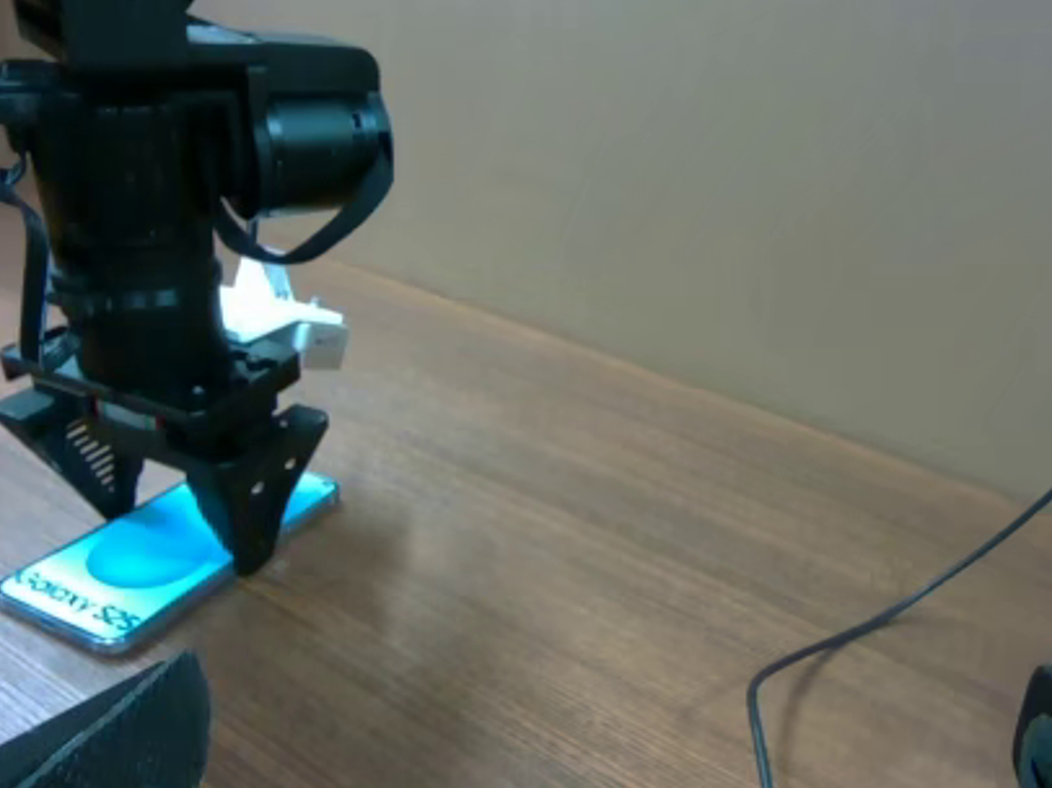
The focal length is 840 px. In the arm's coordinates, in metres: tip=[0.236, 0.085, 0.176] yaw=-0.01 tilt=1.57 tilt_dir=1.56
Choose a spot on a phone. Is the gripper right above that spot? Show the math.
Phone: at (107, 592)
Going straight down, the gripper lands: below the picture
Offset right in the picture: about -0.184 m
Offset up in the picture: about 0.210 m
Picture right, in the arm's axes = (cos(yaw), sin(yaw)) = (cos(-0.01), sin(-0.01)) = (1.000, -0.010)
Picture up, in the arm's axes = (-sin(yaw), cos(yaw)) = (0.010, 1.000)
Move = offset right * picture right + offset up * picture up = -0.184 * (1.000, -0.010) + 0.210 * (0.010, 1.000) = (-0.182, 0.212) m
New position = tip + move = (0.236, 0.085) + (-0.182, 0.212) = (0.054, 0.297) m
Distance to move = sqrt((-0.182)^2 + 0.212^2) = 0.279 m
Lined up (within 0.02 m)? 0.279 >= 0.02, so no
